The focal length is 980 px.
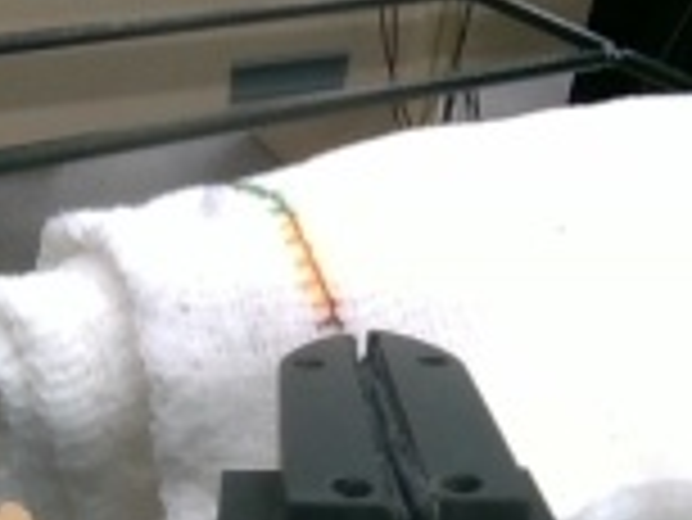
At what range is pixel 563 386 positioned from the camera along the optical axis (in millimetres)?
117

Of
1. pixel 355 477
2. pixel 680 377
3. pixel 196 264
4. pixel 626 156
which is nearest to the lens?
pixel 355 477

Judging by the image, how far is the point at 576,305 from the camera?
0.415 feet

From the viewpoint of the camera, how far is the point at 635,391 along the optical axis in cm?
12.0

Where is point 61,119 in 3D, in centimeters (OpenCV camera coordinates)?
(-41.2, -20.2, 140.7)

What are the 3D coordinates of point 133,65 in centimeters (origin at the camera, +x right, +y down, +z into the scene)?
(-31.0, -28.0, 142.9)

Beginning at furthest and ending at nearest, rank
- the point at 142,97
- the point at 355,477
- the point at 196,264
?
the point at 142,97 → the point at 196,264 → the point at 355,477

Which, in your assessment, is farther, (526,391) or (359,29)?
(359,29)

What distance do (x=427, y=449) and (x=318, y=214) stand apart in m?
0.04

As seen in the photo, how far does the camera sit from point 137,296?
95 millimetres

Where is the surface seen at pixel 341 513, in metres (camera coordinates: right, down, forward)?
(0.000, 0.020, 0.074)

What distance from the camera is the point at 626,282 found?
5.22 inches

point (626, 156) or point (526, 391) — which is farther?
point (626, 156)

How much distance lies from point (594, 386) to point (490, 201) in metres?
0.03

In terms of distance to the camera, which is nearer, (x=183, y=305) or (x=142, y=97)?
(x=183, y=305)

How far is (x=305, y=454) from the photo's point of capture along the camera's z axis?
0.08 m

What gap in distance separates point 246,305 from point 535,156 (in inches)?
2.37

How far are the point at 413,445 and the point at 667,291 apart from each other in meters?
0.06

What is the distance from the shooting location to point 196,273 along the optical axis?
0.320ft

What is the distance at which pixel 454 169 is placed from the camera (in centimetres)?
13.3

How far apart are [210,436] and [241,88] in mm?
1490

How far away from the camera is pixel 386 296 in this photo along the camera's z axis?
11.1 centimetres

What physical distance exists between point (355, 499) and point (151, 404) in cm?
3.0
